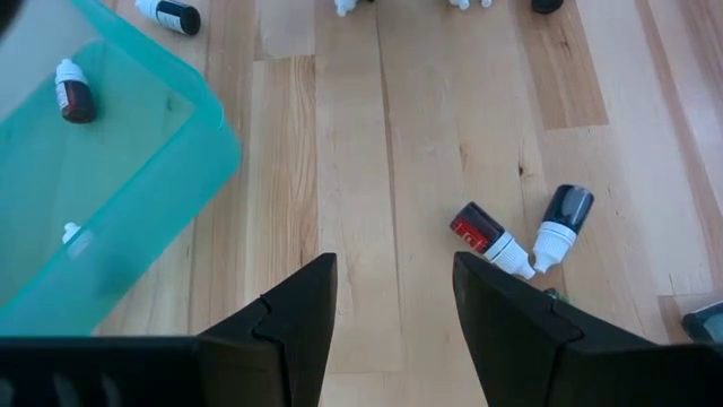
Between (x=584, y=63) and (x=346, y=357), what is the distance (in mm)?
230

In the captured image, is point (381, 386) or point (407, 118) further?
point (407, 118)

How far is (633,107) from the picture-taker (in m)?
0.218

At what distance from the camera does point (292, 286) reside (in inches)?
3.18

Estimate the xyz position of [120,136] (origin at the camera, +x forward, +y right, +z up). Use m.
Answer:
(0.248, -0.166, 0.048)

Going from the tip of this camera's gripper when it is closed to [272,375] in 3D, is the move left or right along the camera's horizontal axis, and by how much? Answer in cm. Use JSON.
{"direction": "left", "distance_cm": 2.4}

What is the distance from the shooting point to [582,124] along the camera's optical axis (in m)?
0.218

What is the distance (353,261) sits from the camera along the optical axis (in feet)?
0.685

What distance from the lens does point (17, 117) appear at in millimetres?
260

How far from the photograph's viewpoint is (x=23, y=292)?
153 millimetres

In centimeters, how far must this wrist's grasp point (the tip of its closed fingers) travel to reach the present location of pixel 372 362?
10.5

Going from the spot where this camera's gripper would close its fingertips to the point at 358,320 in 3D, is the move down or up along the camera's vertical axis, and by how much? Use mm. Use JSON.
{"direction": "down", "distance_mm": 43}

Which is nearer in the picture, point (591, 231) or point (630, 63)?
point (591, 231)

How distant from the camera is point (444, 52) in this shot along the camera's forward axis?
241 millimetres

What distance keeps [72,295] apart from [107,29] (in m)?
0.172

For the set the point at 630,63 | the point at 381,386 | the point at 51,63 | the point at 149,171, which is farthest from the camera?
the point at 51,63

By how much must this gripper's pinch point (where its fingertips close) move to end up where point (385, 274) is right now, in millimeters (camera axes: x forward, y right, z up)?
(96, 2, -18)

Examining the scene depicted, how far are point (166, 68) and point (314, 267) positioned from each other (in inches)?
6.85

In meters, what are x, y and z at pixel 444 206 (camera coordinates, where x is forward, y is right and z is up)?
(0.213, 0.047, 0.000)

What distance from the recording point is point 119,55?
26.6 centimetres

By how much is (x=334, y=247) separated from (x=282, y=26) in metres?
0.164

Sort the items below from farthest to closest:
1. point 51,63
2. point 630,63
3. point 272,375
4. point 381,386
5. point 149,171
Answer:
point 51,63 → point 630,63 → point 381,386 → point 149,171 → point 272,375

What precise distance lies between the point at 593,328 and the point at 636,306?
0.166m

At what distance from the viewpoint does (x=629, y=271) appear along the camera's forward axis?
193mm

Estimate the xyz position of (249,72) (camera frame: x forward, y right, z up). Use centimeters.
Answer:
(25.2, -7.9, 9.3)

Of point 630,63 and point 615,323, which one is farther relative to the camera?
point 630,63

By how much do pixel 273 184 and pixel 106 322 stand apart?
4.98 inches
